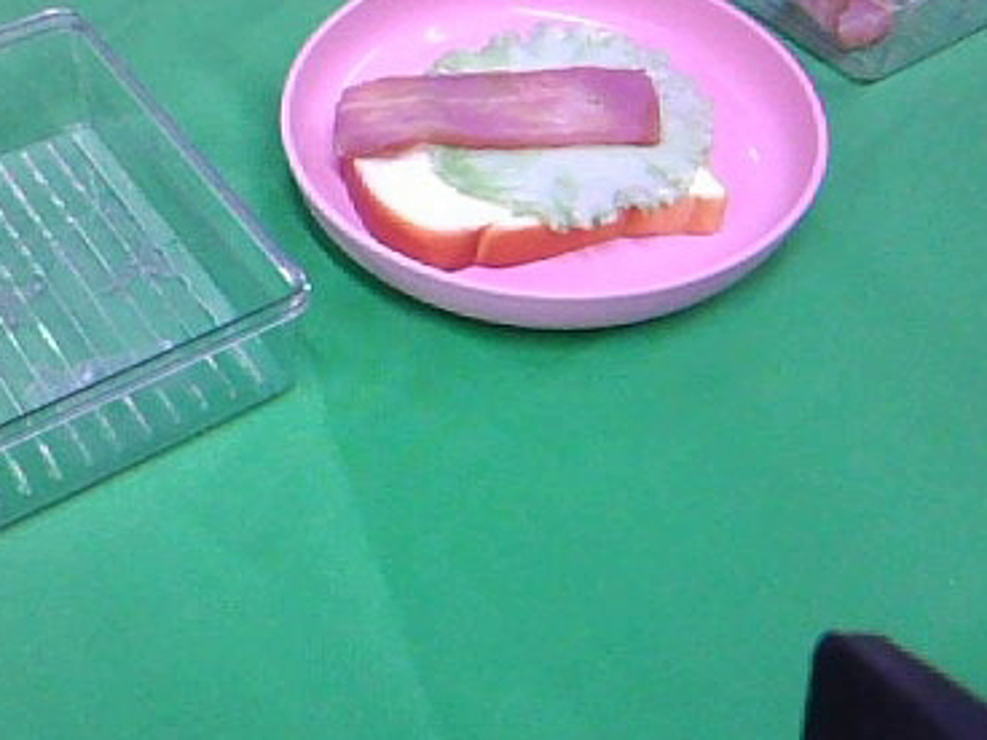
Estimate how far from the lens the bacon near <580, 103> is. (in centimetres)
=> around 51.4 cm
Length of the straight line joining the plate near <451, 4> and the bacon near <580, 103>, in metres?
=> around 0.098 m
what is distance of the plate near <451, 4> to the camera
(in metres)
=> around 0.579 m
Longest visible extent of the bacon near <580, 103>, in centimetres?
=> around 12.6 cm
